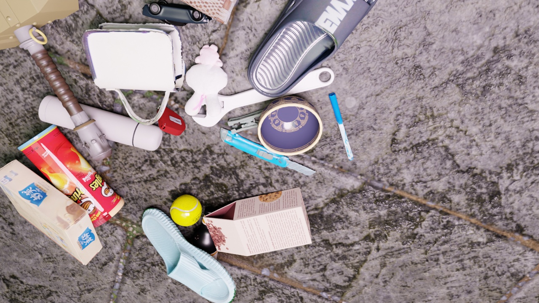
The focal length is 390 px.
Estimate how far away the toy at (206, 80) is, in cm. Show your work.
Endpoints: (213, 44), (211, 116)
Real size ≈ 12.8 cm
Size in pixels = √((213 - 211)² + (116 - 44)²) = 72 px
Depth = focal length · real size / size in pixels = 390 · 12.8 / 72 = 69.3 cm
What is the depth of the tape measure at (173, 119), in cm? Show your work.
Endpoints: (161, 116), (183, 131)
Real size ≈ 5.1 cm
Size in pixels = √((183 - 161)² + (131 - 116)²) = 27 px
Depth = focal length · real size / size in pixels = 390 · 5.1 / 27 = 73.7 cm
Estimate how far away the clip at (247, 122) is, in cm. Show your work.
Endpoints: (227, 122), (261, 112)
Real size ≈ 6.7 cm
Size in pixels = √((261 - 227)² + (122 - 112)²) = 35 px
Depth = focal length · real size / size in pixels = 390 · 6.7 / 35 = 74.7 cm
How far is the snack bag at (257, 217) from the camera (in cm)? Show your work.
Endpoints: (210, 234), (307, 214)
Real size ≈ 20.6 cm
Size in pixels = √((307 - 210)² + (234 - 214)²) = 99 px
Depth = focal length · real size / size in pixels = 390 · 20.6 / 99 = 81.2 cm
